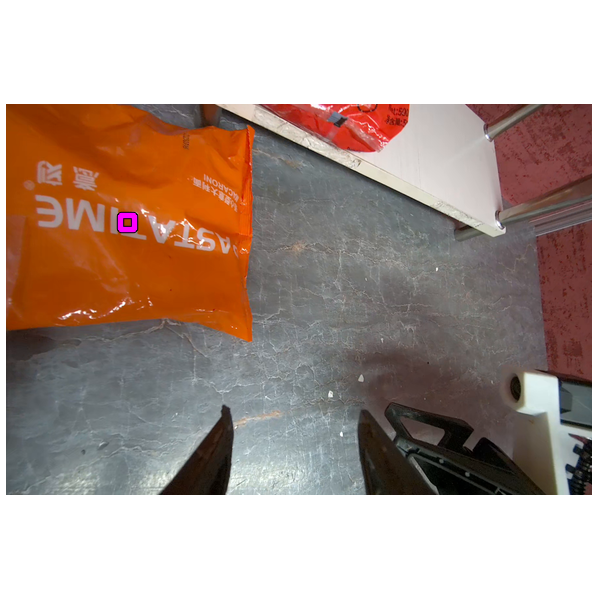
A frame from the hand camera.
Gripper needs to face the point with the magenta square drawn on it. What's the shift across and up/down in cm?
left by 10.1 centimeters, up by 6.6 centimeters
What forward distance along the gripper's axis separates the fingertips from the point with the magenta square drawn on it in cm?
around 8.0 centimeters
